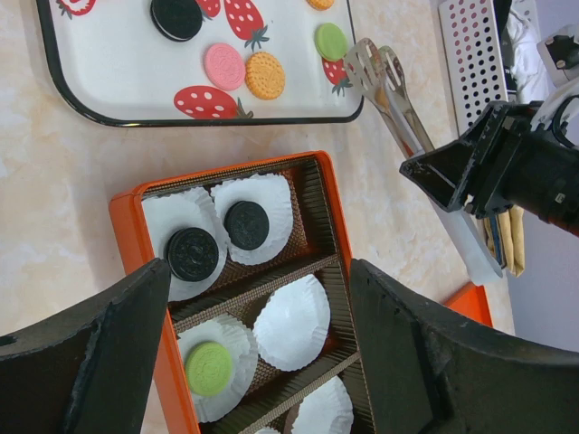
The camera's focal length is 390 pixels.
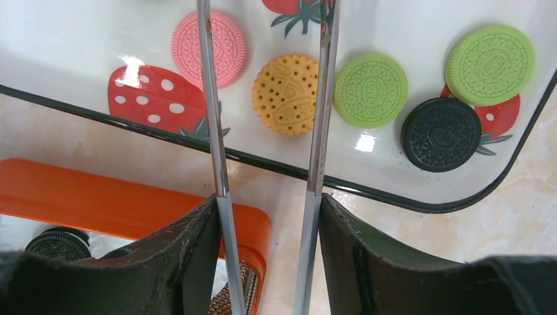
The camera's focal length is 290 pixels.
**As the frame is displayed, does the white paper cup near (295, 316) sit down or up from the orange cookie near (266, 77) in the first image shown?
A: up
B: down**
B

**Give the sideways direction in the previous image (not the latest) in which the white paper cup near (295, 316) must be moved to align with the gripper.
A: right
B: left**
B

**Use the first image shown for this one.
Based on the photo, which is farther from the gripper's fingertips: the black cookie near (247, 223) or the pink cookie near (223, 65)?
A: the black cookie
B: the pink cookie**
B

